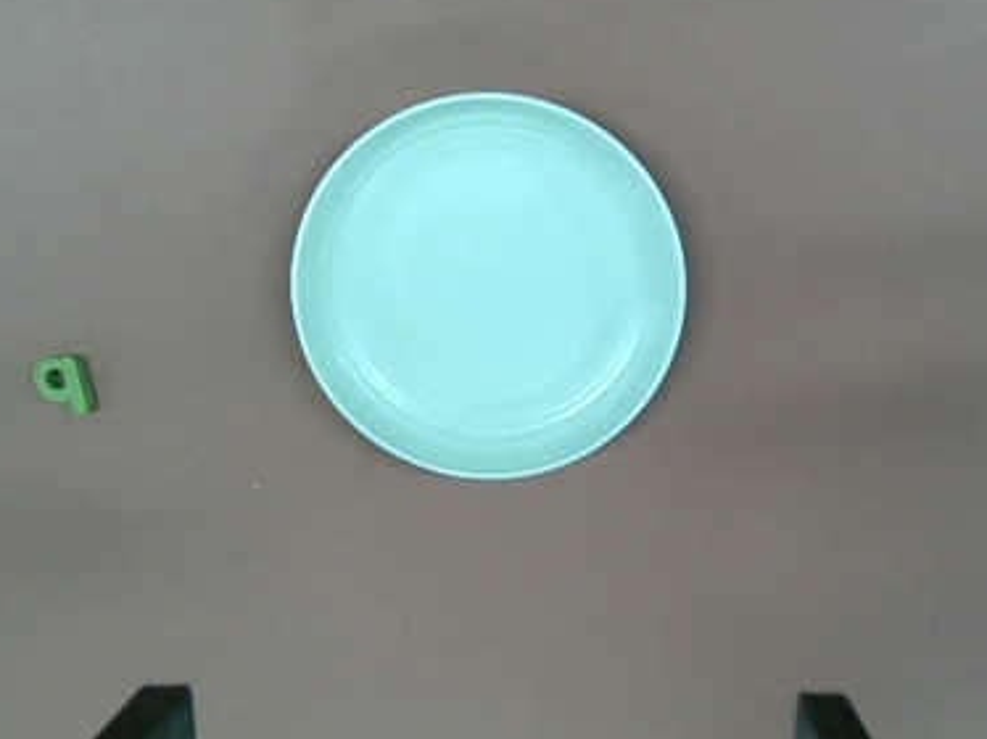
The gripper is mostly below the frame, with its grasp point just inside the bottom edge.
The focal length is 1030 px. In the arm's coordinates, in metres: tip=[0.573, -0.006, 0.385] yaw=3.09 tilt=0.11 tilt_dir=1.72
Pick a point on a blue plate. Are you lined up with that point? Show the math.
Blue plate: pixel (486, 275)
Spot straight below the gripper: (527, 299)
Offset right in the picture ≈ -0.021 m
Offset up in the picture ≈ 0.013 m
Picture right, in the arm's axes = (cos(yaw), sin(yaw)) = (cos(3.09), sin(3.09)) = (-0.999, 0.052)
Picture up, in the arm's axes = (-sin(yaw), cos(yaw)) = (-0.052, -0.999)
Move = offset right · picture right + offset up · picture up = -0.021 · (-0.999, 0.052) + 0.013 · (-0.052, -0.999) = (0.020, -0.014) m
New position = tip + move = (0.573, -0.006) + (0.020, -0.014) = (0.593, -0.020) m
Length of the move = √(0.020² + (-0.014)²) = 0.024 m
Lined up (within 0.02 m)? 0.024 ≥ 0.02, so no
